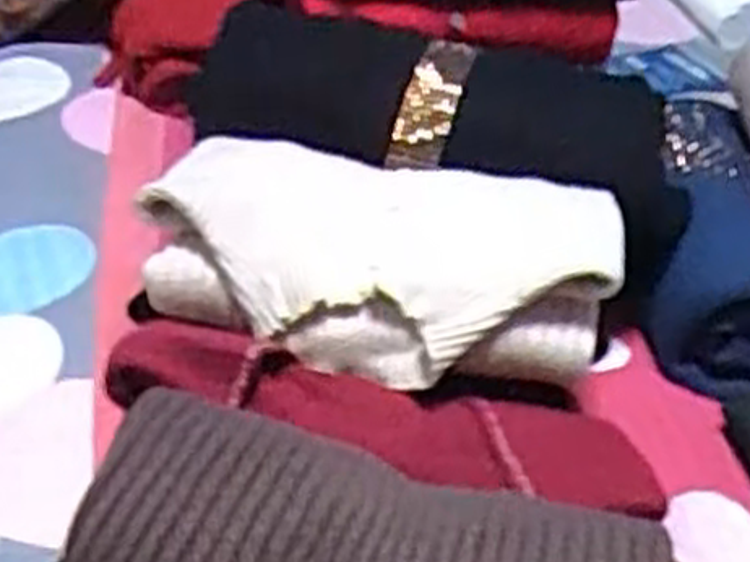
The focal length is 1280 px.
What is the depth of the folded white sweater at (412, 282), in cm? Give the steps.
Endpoints: (139, 212), (624, 282)
Physical size ≈ 27.5 cm
Size in pixels = sqrt((624 - 139)^2 + (282 - 212)^2) = 490 px
Distance from the camera = focal length * physical size / size in pixels = 1280 * 27.5 / 490 = 71.8 cm
